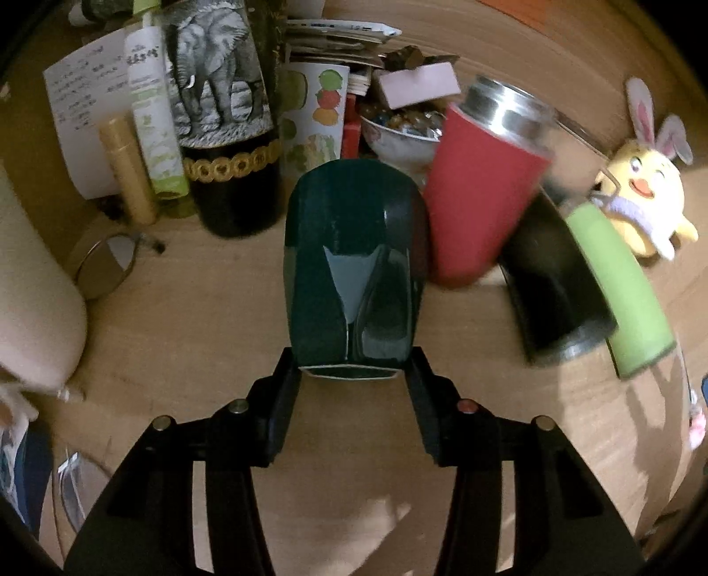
closer to viewer the wooden desk at (177, 345) vs the dark green cup at (354, 270)	dark green cup
camera range to the spot at pixel (409, 184) (meters)	0.119
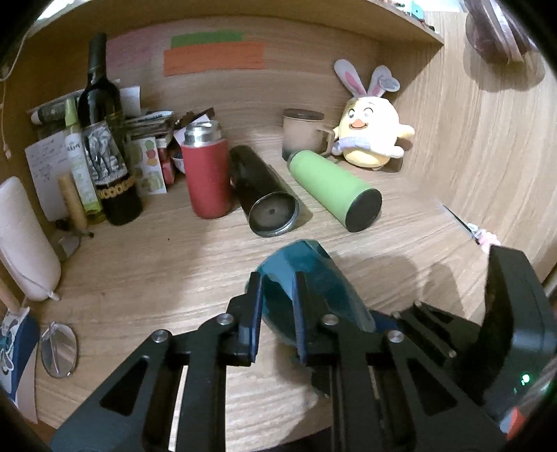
closer to viewer the spot at pixel (164, 255) vs the cup at (313, 278)	cup at (313, 278)
camera range to the spot at pixel (329, 215) (meters)	0.311
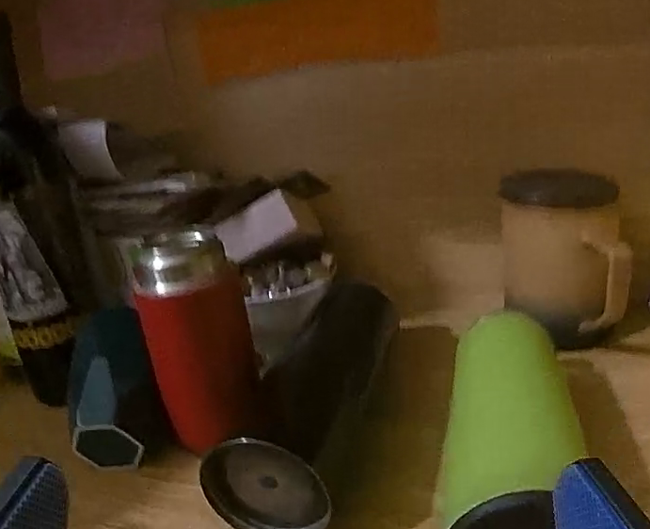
closer to viewer the green cup at (508, 431) vs the black cup at (320, 422)	green cup
camera range to the spot at pixel (330, 106) (meters)	0.471
